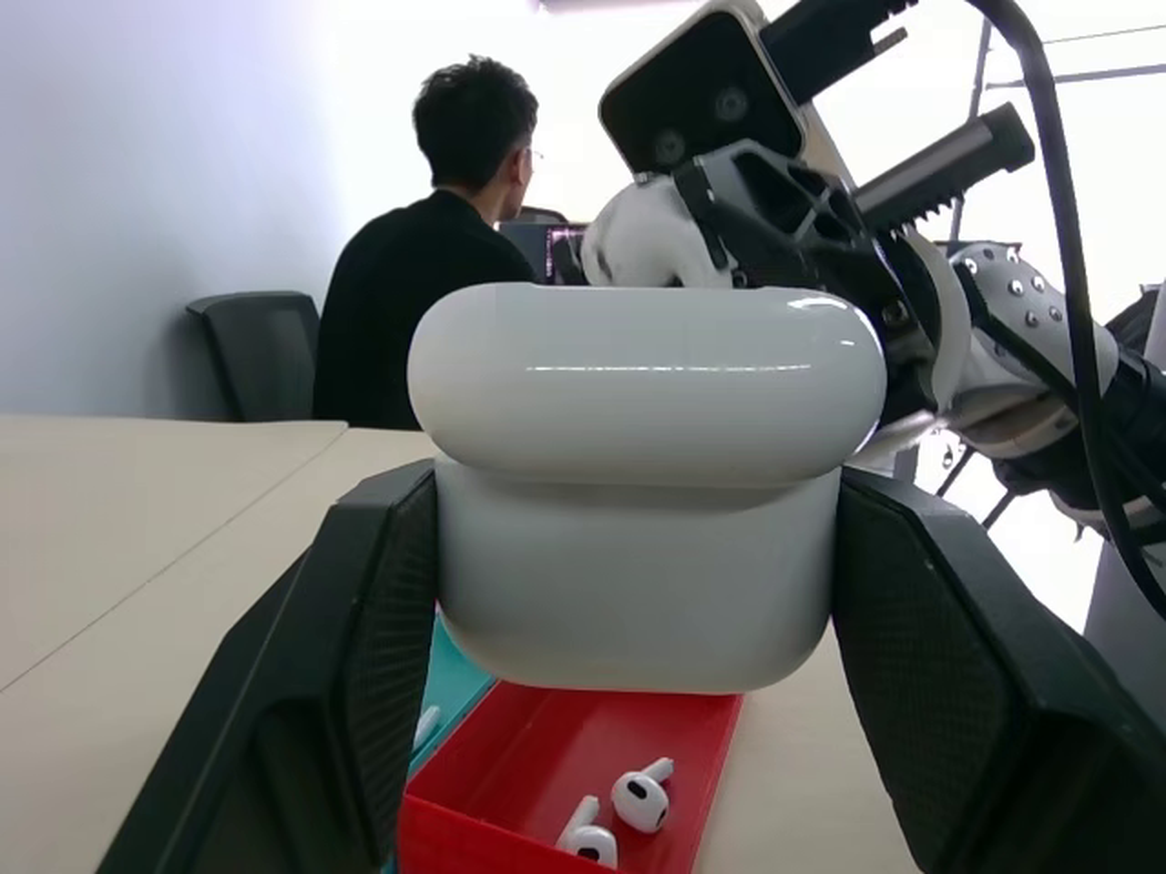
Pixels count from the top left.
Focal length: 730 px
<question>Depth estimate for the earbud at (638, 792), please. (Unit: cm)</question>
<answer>Roughly 27.1 cm.</answer>
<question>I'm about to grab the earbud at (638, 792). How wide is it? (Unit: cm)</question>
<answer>About 2.0 cm across.</answer>
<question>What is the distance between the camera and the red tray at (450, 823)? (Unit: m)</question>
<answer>That's 0.225 m.</answer>
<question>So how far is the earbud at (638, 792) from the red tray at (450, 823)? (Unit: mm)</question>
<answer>Around 79 mm, point to point.</answer>
